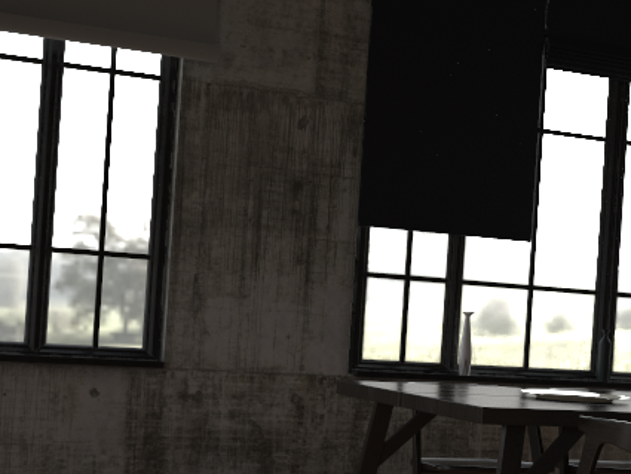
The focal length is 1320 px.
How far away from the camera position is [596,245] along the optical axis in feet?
28.8

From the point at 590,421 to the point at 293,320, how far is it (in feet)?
9.96

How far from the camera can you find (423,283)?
8.33m

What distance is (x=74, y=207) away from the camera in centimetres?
759

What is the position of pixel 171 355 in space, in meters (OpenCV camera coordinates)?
(-0.82, 0.69, 7.65)

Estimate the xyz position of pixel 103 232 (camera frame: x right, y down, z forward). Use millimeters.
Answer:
(-1200, -20, 7633)

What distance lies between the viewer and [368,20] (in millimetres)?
8145

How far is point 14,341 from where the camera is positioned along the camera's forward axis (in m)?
7.45

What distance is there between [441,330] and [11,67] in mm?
3030

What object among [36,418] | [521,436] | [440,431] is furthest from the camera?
[440,431]

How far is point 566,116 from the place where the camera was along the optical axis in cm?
873

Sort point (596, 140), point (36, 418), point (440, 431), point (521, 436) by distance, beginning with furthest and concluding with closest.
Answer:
point (596, 140) > point (440, 431) > point (36, 418) > point (521, 436)

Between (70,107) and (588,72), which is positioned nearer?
(70,107)

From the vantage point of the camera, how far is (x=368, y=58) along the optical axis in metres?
8.23

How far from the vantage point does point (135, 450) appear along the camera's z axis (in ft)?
24.8

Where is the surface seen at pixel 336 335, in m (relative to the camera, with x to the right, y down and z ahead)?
(0.13, 0.60, 8.00)

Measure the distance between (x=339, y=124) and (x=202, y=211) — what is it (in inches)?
39.9

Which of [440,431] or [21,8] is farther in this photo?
[440,431]

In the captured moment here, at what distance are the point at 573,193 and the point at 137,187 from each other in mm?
2927

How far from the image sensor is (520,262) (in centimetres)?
857

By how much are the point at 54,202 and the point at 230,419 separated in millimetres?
1597

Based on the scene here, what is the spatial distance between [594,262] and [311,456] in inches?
94.2

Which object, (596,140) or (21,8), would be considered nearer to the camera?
(21,8)
